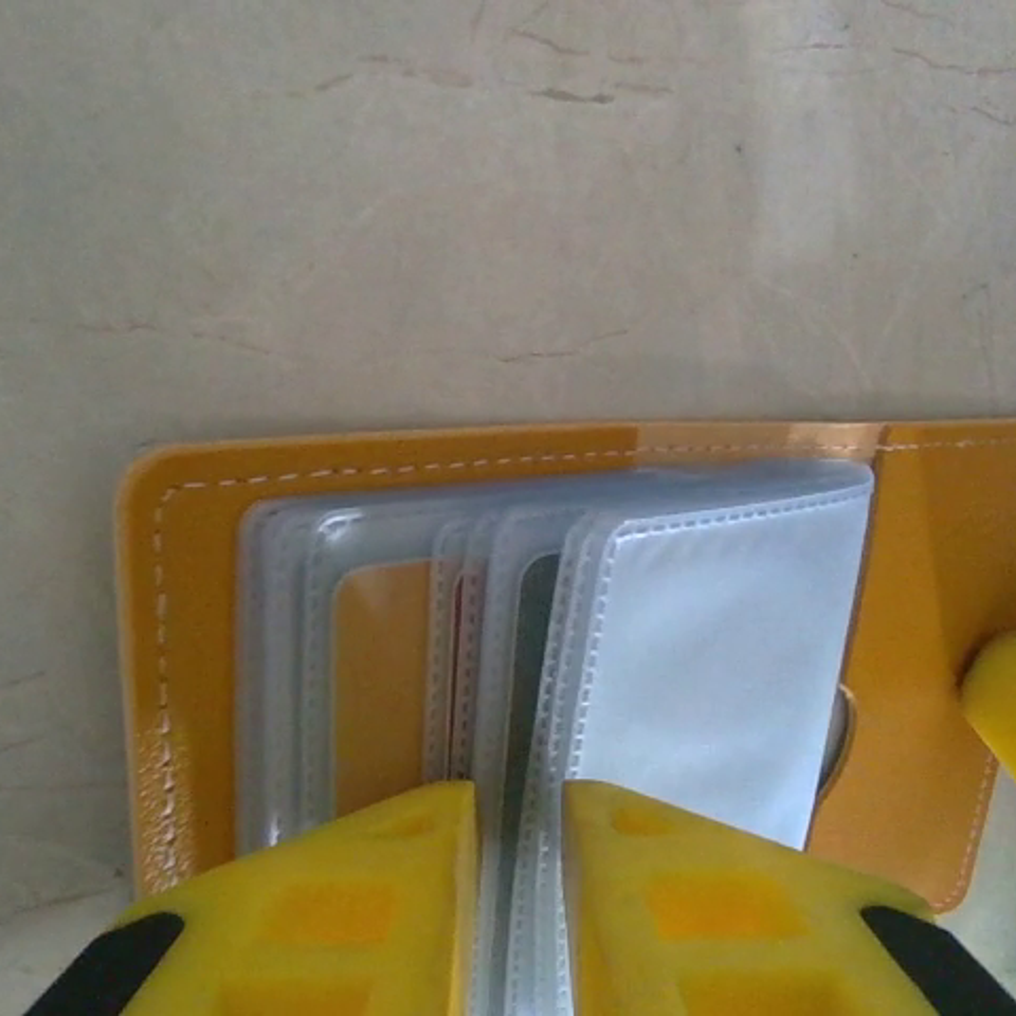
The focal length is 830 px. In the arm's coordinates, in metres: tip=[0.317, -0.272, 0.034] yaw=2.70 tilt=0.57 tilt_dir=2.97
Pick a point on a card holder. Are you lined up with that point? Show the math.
Card holder: pixel (693, 636)
Going straight down, the gripper lands at: (517, 825)
Gap right in the image ≈ 0.022 m
Gap up in the image ≈ 0.018 m
Image right, in the arm's axes = (cos(yaw), sin(yaw)) = (cos(2.70), sin(2.70)) = (-0.904, 0.427)
Image up, in the arm's axes = (-sin(yaw), cos(yaw)) = (-0.427, -0.904)
Move = gap right × image right + gap up × image up = 0.022 × (-0.904, 0.427) + 0.018 × (-0.427, -0.904) = (-0.028, -0.007) m
Goal = tip + move = (0.317, -0.272) + (-0.028, -0.007) = (0.289, -0.279) m
Length of the move = √((-0.028)² + (-0.007)²) = 0.029 m
Lined up (within 0.02 m)? 0.029 ≥ 0.02, so no
